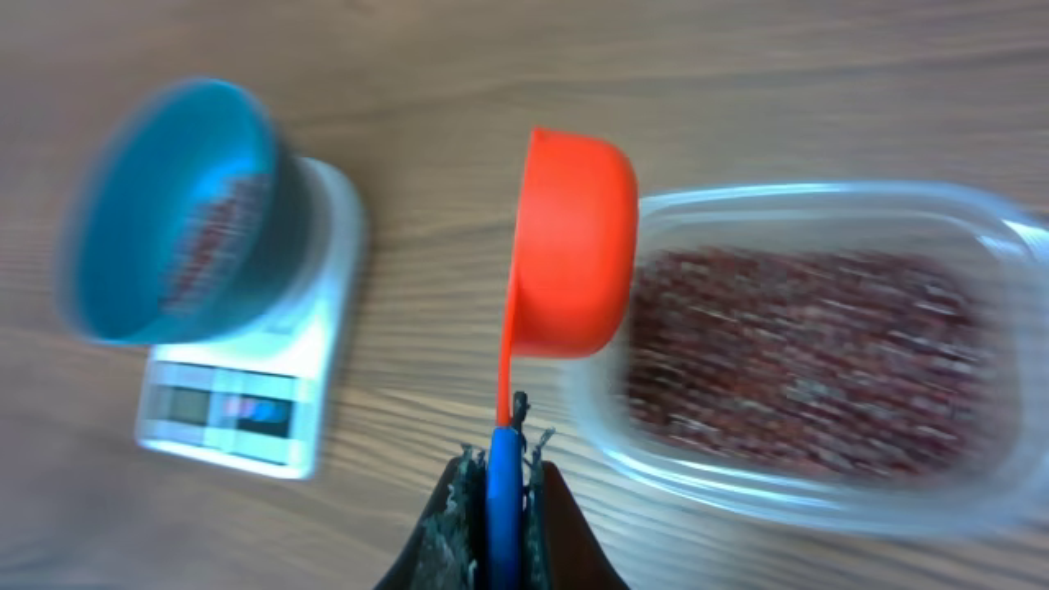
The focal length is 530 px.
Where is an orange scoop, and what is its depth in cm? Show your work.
Position in the image: (577, 207)
Edges: (511, 276), (628, 291)
Size in pixels = √((628 - 511)² + (291 - 276)²) = 118 px
Physical size ≈ 2.9 cm
Depth = focal length · physical size / size in pixels = 530 · 2.9 / 118 = 13.0 cm
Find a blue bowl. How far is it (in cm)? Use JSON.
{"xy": [199, 145], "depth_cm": 37.1}
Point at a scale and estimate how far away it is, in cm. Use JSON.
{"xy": [231, 408], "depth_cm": 35.8}
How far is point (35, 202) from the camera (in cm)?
59.8
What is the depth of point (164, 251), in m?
0.381
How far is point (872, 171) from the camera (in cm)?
26.6
